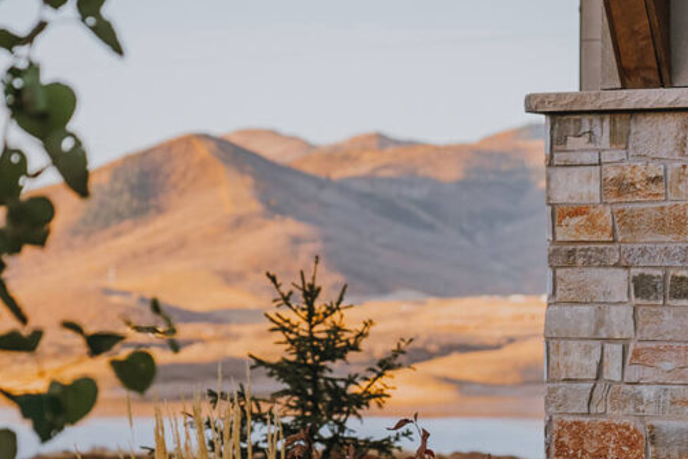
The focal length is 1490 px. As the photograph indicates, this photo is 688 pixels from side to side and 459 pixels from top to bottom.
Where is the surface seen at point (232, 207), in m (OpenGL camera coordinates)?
(-1.94, 0.39, -26.09)

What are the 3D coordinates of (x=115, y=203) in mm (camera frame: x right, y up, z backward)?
(-3993, 462, -26360)

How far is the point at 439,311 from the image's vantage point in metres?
24.4

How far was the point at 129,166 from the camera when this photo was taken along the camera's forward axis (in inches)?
1051

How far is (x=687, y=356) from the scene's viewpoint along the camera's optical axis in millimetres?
3686

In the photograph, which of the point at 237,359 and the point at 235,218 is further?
the point at 235,218

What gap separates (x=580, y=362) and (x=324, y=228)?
2277 centimetres

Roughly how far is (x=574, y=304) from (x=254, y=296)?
20759 millimetres

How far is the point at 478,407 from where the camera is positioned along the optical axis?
21.6 m

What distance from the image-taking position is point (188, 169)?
2648 cm

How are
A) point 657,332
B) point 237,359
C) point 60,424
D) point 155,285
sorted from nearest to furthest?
1. point 60,424
2. point 657,332
3. point 237,359
4. point 155,285

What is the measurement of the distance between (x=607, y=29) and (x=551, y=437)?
1080mm

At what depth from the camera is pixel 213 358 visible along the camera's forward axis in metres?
21.5

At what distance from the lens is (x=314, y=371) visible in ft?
17.8

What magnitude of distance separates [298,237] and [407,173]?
2.56 metres

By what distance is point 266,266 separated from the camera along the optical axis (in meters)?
25.1

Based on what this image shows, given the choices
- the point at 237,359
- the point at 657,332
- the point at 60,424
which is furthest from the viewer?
the point at 237,359

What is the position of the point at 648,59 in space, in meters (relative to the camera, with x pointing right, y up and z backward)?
(0.78, 0.44, -3.76)

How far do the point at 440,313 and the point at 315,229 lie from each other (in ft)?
10.7

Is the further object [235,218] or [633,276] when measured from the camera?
[235,218]

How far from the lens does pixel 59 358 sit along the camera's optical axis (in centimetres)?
1879

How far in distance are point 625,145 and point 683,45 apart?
1.00ft

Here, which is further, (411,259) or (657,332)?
(411,259)
